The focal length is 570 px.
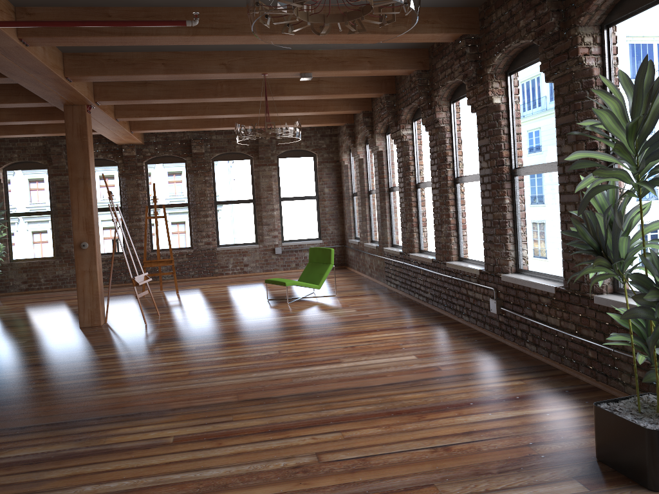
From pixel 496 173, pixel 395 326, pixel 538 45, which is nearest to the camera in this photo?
pixel 538 45

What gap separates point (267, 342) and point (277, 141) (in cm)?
257

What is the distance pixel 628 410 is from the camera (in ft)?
10.1

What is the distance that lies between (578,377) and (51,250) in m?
11.4

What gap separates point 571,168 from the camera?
9.23 feet

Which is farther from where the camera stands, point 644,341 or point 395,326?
point 395,326

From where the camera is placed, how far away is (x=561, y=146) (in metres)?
4.58

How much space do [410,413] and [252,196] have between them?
32.1ft

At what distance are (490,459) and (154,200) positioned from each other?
9.15 m

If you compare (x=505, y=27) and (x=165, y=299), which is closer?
(x=505, y=27)

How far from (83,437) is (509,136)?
15.0ft

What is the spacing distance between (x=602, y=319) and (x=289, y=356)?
2907mm

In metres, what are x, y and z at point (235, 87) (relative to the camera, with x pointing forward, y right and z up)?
(8.22, -1.35, 1.93)

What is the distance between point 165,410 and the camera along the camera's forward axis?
4.34 m

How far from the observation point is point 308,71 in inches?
273

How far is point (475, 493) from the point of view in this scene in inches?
112

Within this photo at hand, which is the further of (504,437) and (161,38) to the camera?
(161,38)

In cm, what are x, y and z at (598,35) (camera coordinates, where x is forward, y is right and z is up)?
(424, 200, 138)

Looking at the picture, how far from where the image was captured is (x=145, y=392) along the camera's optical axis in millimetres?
4829

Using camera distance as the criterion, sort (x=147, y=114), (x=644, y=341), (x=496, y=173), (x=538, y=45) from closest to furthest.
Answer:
(x=644, y=341), (x=538, y=45), (x=496, y=173), (x=147, y=114)

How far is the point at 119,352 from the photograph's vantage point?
6.33 meters

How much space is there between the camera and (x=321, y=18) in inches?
112

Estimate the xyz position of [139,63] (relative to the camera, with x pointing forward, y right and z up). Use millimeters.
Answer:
(6589, -2198, 1819)
